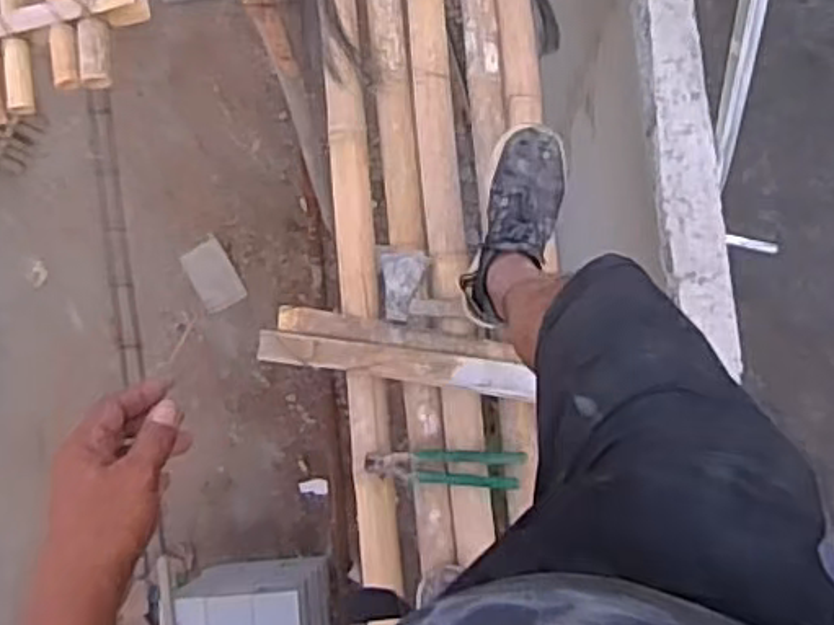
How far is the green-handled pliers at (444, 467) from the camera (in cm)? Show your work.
Opposite edges: (364, 462), (517, 471)
True size parallel to the image plane ≈ 23.7 cm
Size in the image = √((517 - 364)² + (471 - 462)²) = 153 px
Focal length ≈ 940 px
Distance = focal length · true size / size in the image = 940 · 23.7 / 153 = 145.6 cm
